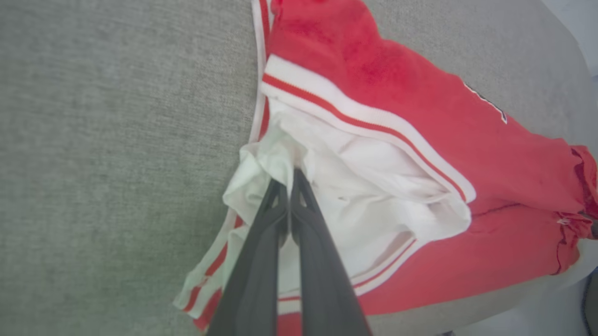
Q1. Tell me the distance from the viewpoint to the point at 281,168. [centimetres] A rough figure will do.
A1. 10 centimeters.

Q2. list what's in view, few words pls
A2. red and white garment, grey fabric surface, dark gripper fingers

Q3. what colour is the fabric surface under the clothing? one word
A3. grey

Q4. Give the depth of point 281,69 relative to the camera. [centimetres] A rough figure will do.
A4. 11 centimeters.

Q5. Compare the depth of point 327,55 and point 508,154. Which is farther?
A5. Point 508,154.

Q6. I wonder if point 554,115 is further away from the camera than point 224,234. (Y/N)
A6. Y.

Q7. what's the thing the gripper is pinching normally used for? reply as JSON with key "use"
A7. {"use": "wearing as clothing"}

